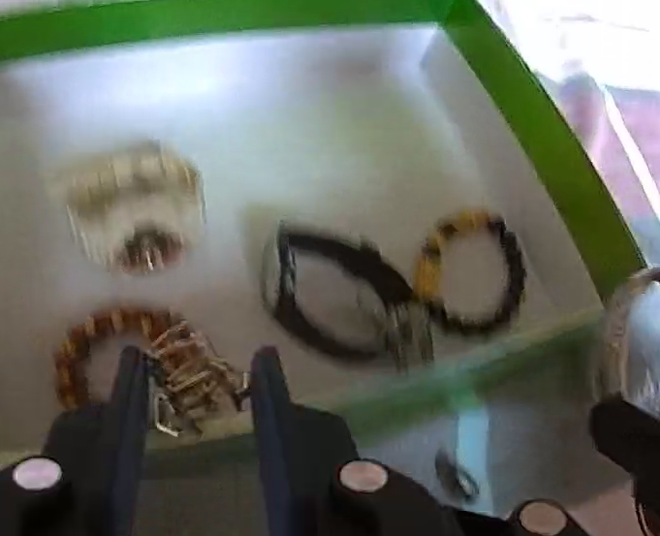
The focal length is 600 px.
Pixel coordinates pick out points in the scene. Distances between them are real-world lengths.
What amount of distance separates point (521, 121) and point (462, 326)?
0.371ft

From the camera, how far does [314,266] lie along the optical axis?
28.8 centimetres

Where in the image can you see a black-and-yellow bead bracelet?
(471, 268)

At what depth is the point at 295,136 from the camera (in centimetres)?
32.3

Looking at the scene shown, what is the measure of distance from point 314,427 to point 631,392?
0.253 m

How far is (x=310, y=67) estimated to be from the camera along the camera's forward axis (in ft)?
1.102

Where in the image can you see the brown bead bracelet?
[98,347]

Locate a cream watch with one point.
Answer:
(133, 211)

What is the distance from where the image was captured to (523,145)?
12.16 inches

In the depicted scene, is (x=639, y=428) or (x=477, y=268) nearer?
(x=639, y=428)

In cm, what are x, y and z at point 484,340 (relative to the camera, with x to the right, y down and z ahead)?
(7.7, 3.6, 28.9)

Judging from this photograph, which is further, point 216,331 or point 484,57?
point 484,57

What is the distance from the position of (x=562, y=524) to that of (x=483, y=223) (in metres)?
0.256

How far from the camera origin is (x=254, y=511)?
0.227 metres

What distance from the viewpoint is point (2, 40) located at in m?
0.240

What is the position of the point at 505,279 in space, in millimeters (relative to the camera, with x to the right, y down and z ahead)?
(94, 7, 310)

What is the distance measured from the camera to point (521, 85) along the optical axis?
0.298 m

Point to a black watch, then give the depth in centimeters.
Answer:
[327, 298], 28.1 centimeters

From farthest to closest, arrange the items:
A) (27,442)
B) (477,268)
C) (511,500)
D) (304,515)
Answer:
(477,268) → (511,500) → (27,442) → (304,515)

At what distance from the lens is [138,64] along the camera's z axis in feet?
0.943

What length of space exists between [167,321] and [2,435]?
0.087 meters
